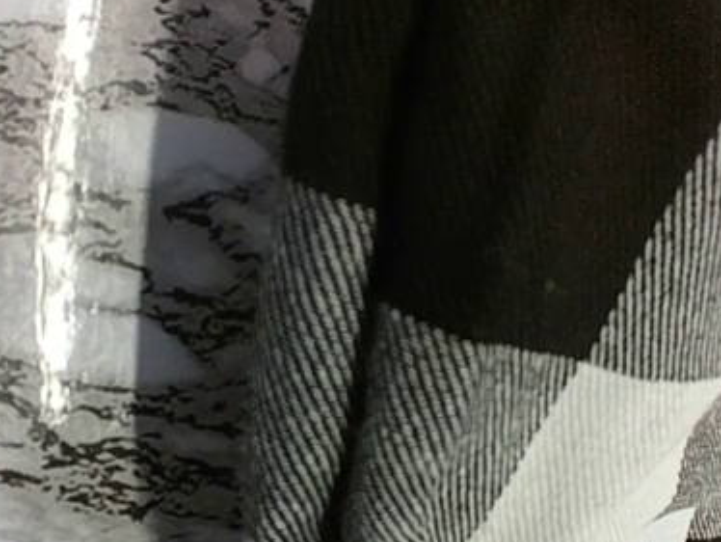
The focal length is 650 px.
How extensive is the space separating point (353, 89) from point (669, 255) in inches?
1.32

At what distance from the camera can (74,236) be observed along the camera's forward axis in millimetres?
66

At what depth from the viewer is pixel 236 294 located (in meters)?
0.078

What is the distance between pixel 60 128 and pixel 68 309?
0.020 m

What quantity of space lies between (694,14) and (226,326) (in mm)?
61

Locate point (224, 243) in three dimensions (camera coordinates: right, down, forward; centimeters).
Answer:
(-1.6, -0.3, 7.6)

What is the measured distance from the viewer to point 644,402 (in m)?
0.066

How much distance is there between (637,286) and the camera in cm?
5.9

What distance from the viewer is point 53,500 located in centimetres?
6.5

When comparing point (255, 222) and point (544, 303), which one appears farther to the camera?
point (255, 222)

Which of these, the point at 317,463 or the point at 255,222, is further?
the point at 255,222

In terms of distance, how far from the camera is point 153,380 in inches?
2.84

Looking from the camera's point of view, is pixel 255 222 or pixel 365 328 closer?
pixel 365 328

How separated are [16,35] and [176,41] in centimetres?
1.8

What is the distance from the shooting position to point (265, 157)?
0.079m

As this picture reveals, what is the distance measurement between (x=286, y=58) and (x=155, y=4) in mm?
18

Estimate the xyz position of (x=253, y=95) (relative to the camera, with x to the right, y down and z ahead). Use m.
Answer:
(-0.013, -0.022, 0.077)

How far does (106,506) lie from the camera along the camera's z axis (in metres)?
0.069

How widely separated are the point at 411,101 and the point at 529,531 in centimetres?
4.8

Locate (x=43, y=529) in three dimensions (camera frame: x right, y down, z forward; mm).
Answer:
(-37, 29, 64)

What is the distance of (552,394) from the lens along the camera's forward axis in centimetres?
6.0
